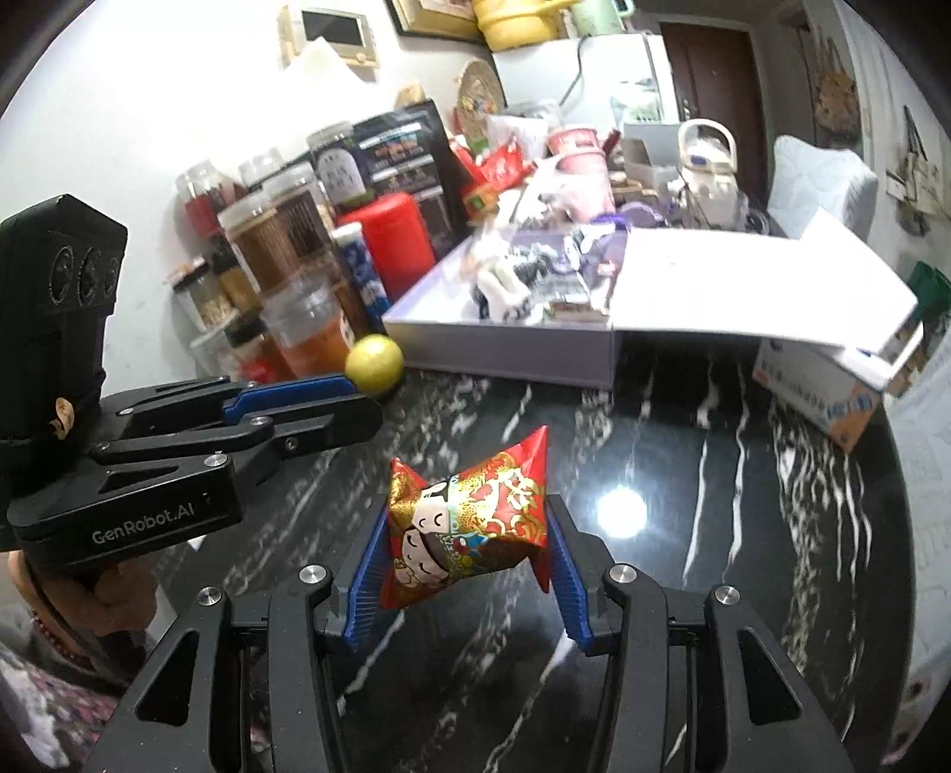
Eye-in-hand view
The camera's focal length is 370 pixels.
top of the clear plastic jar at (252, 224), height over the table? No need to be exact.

9in

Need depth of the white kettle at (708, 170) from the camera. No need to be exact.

14in

